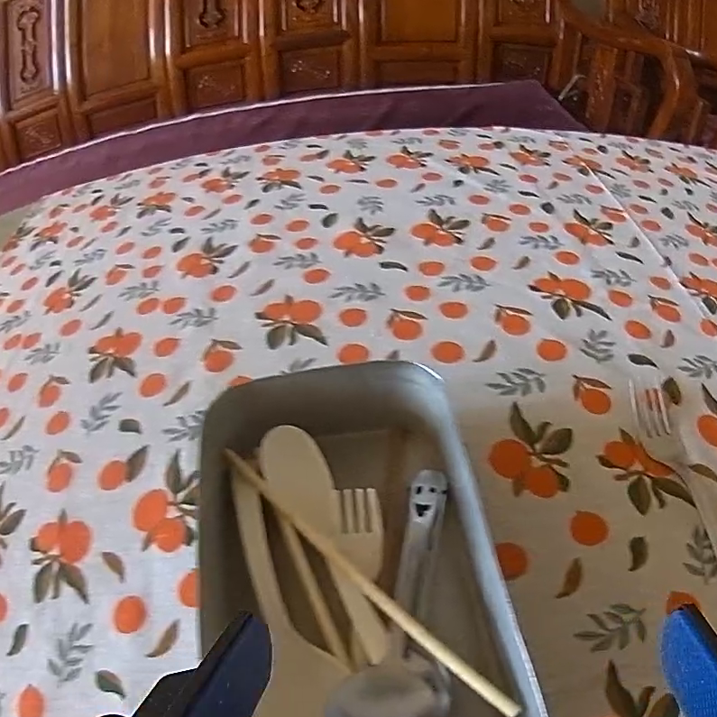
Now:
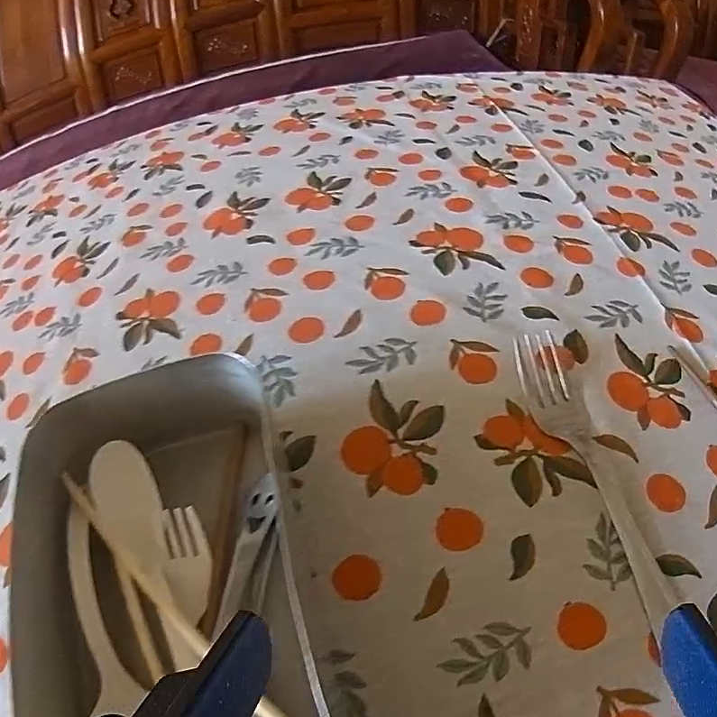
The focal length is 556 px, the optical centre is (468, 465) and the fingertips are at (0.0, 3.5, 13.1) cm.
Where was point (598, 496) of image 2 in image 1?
[694, 511]
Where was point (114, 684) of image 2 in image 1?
[285, 642]
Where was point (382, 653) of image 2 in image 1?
[531, 623]
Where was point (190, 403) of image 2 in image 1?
[364, 401]
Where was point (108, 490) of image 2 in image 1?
[279, 469]
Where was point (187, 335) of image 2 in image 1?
[333, 343]
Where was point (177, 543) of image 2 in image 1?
[352, 520]
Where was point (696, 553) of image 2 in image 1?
out of view
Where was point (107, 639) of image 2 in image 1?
[280, 601]
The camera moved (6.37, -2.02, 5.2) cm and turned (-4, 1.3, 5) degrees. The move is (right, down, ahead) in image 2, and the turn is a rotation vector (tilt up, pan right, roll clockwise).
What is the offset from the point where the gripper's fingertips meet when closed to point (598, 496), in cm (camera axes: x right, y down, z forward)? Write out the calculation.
Same point in image 1: (694, 511)
Lens distortion: too large to triangulate
Depth by eye: about 25.4 cm
Right of the camera: about 6.1 cm
Down from the camera: about 1.4 cm
Offset = (right, down, depth) - fingertips = (6.1, 1.4, 25.4) - (0.0, 3.5, 13.1) = (6.1, -2.1, 12.3) cm
Between the fingers? no
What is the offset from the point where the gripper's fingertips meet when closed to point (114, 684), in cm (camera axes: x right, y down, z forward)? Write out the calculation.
Same point in image 1: (285, 642)
Lens distortion: too large to triangulate
Depth by eye: about 18.1 cm
Right of the camera: about -14.5 cm
Down from the camera: about 9.0 cm
Offset = (right, down, depth) - fingertips = (-14.5, 9.0, 18.1) - (0.0, 3.5, 13.1) = (-14.5, 5.5, 5.0) cm
Between the fingers? no
